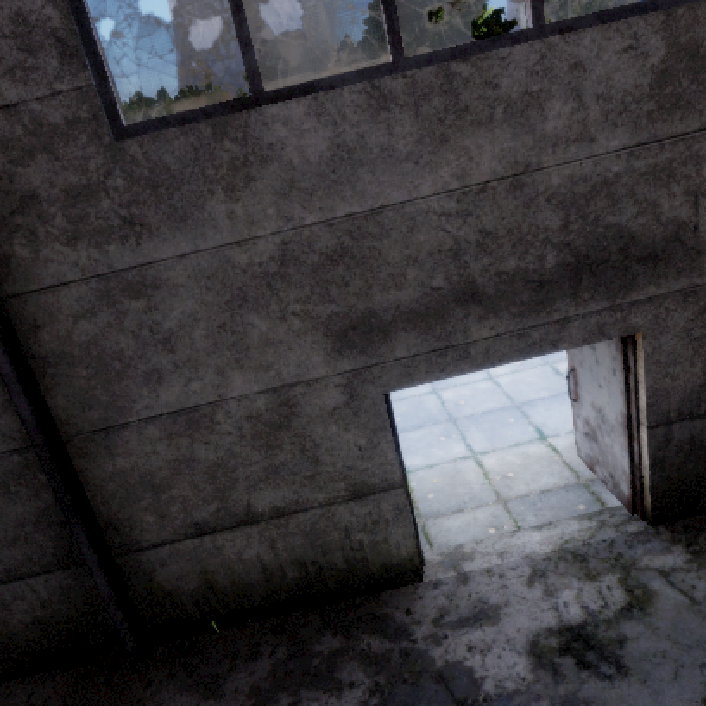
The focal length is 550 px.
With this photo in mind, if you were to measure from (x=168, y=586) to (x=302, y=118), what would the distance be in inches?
181

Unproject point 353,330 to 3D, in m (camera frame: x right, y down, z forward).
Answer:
(-0.01, -0.21, 4.79)

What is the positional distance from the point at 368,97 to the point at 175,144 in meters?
1.52

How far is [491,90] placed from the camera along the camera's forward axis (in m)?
4.19

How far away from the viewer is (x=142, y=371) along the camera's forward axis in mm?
4694

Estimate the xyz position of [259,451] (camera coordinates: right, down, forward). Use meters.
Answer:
(-0.87, 0.89, 5.12)

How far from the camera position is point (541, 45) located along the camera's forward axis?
13.5ft

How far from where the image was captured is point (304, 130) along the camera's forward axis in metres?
4.12

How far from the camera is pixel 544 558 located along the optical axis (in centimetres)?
592

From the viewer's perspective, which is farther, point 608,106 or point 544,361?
point 544,361

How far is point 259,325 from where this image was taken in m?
4.67

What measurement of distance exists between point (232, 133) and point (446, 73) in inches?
66.7

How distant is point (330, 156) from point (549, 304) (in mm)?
2309

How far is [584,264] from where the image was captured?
15.8 feet

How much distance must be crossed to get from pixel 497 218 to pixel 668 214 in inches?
58.3

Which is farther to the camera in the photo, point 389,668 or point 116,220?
point 389,668

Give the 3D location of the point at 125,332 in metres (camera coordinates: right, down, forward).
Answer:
(-1.92, -0.19, 4.54)

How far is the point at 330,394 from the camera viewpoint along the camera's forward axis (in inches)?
197

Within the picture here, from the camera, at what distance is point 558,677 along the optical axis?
4.81 meters

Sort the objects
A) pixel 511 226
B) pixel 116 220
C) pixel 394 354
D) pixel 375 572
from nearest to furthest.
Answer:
pixel 116 220 → pixel 511 226 → pixel 394 354 → pixel 375 572

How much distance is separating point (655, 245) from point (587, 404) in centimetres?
227

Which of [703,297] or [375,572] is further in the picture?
[375,572]

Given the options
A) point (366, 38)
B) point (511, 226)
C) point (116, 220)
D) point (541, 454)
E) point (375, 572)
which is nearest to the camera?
point (116, 220)
